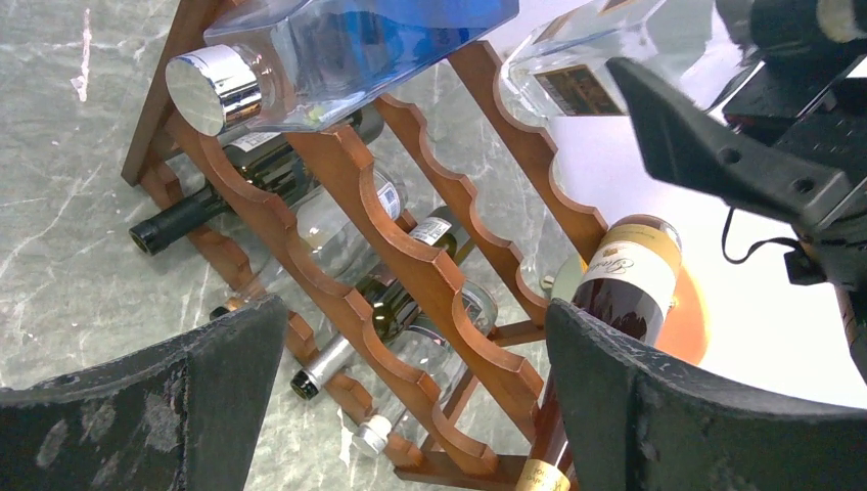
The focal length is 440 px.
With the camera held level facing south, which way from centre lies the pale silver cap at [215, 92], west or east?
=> east
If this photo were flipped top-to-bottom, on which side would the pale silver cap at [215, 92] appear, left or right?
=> left
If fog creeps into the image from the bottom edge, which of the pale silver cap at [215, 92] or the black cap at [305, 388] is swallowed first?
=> the black cap
